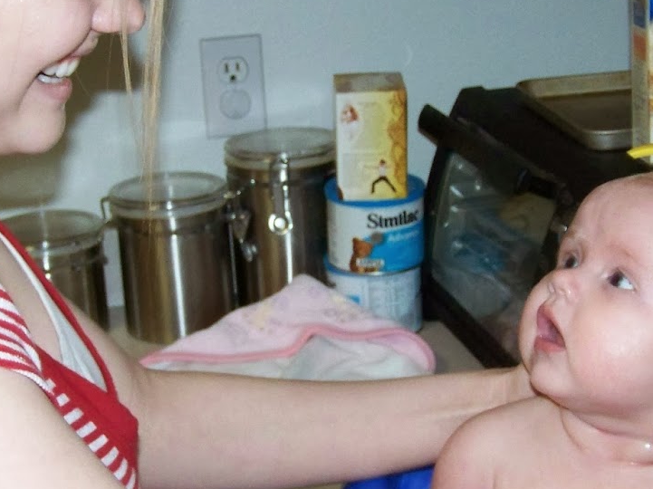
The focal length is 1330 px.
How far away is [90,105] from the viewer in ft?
5.66

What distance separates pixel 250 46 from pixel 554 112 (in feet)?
1.48

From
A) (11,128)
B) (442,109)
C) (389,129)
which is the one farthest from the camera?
(442,109)

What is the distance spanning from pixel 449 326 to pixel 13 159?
0.60m

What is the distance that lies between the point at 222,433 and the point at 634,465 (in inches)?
12.3

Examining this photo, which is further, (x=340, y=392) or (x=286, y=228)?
(x=286, y=228)

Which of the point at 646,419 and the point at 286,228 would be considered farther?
the point at 286,228

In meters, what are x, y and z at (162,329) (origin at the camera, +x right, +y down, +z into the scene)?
(-0.21, 0.11, 1.66)

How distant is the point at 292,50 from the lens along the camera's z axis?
1761mm

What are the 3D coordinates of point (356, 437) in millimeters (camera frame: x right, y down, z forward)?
(23, 149, 1030)

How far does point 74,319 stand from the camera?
97cm

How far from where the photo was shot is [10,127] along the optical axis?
0.78 meters

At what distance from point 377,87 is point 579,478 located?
0.66 metres

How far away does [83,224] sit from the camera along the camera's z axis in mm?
1679

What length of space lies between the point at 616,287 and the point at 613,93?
671mm

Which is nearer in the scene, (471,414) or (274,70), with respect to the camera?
(471,414)

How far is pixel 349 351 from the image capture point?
4.85 feet

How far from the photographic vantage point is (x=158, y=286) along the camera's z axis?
5.40ft

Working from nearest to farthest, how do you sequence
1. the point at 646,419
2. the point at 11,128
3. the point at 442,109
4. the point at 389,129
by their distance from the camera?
the point at 11,128
the point at 646,419
the point at 389,129
the point at 442,109

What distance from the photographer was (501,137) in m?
1.47

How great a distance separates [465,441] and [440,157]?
67 centimetres

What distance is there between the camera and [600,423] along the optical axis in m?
1.00

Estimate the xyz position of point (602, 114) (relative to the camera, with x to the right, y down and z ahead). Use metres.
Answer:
(0.31, -0.14, 1.49)
